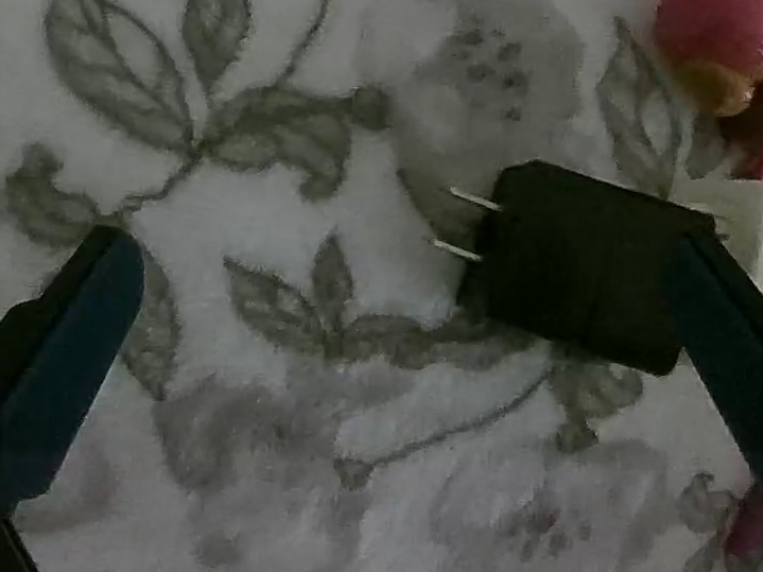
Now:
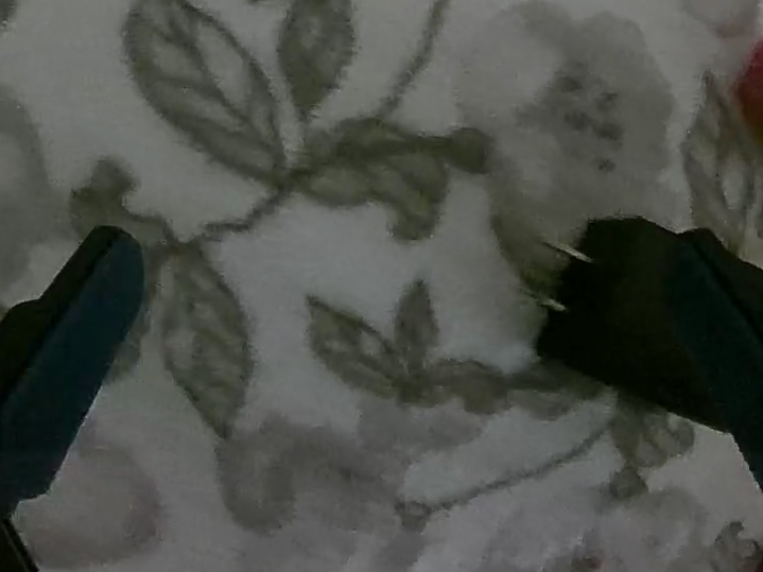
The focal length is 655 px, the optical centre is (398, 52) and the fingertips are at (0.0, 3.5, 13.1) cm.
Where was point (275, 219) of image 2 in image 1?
[189, 186]
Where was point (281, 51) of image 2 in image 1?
[184, 31]
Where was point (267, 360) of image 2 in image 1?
[193, 323]
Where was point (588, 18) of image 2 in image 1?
out of view
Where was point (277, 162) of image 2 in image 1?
[187, 134]
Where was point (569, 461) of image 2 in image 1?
[507, 413]
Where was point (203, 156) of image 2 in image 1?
[120, 134]
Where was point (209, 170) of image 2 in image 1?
[127, 146]
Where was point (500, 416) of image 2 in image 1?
[429, 369]
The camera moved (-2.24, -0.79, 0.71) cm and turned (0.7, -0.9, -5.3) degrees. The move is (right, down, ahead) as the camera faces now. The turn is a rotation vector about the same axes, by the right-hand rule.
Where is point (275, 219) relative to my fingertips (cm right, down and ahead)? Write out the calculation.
In image 1: (189, 186)
Lens distortion: too large to triangulate
Depth: about 13.8 cm
Right of the camera = (x - centre x) * depth / focal length = (275 - 398) * 13.8 / 655 = -2.6 cm
Down from the camera = (y - centre y) * depth / focal length = (219 - 52) * 13.8 / 655 = 3.5 cm
From the fingertips = (right, down, depth) - fingertips = (-2.6, 3.5, 13.8) - (0.0, 3.5, 13.1) = (-2.6, 0.0, 0.7) cm
Would the fingertips close on that exact spot? maybe
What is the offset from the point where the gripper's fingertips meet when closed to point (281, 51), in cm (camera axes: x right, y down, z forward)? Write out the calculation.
In image 1: (184, 31)
Lens distortion: too large to triangulate
Depth: about 14.7 cm
Right of the camera = (x - centre x) * depth / focal length = (281 - 398) * 14.7 / 655 = -2.6 cm
Down from the camera = (y - centre y) * depth / focal length = (51 - 52) * 14.7 / 655 = 0.0 cm
From the fingertips = (right, down, depth) - fingertips = (-2.6, 0.0, 14.7) - (0.0, 3.5, 13.1) = (-2.6, -3.5, 1.6) cm
Would the fingertips close on that exact spot? no
